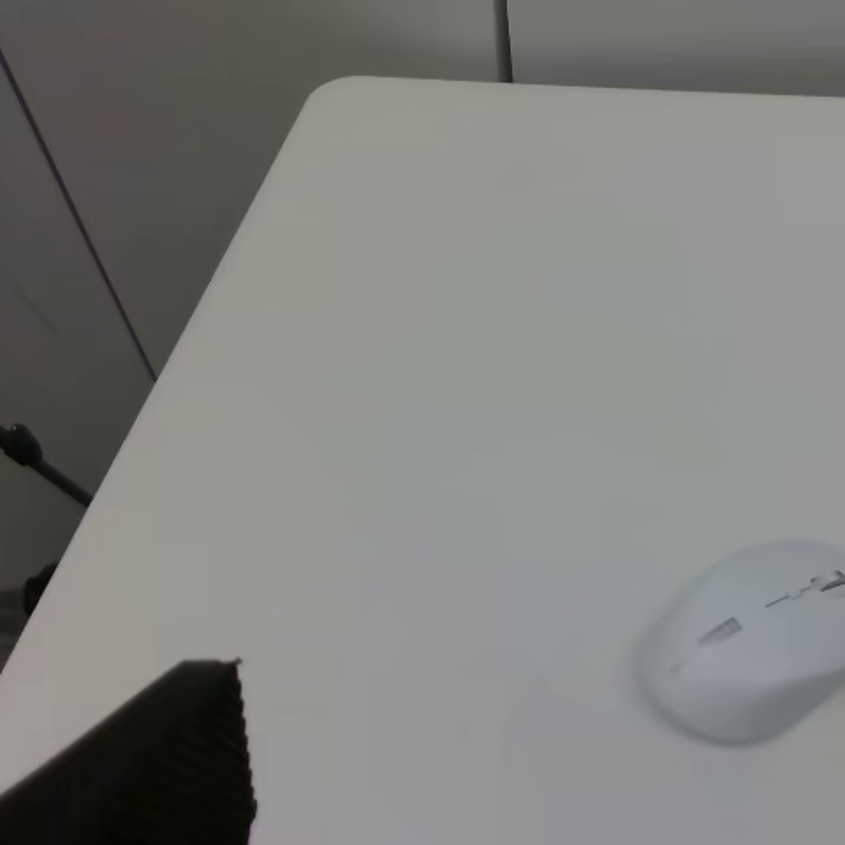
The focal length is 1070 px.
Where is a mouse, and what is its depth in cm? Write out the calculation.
Location: (770, 639)
Opposite edges: (707, 569), (818, 704)
Apparent span = sqrt((818 - 707)**2 + (704 - 569)**2) = 175 px
Actual span ~ 6.5 cm
Depth = focal length * actual span / apparent span = 1070 * 6.5 / 175 = 39.7 cm
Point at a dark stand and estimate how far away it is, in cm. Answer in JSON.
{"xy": [22, 449], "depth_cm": 86.0}
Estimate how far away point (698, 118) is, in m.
0.618
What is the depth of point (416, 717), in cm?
38.3
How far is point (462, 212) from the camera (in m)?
0.563
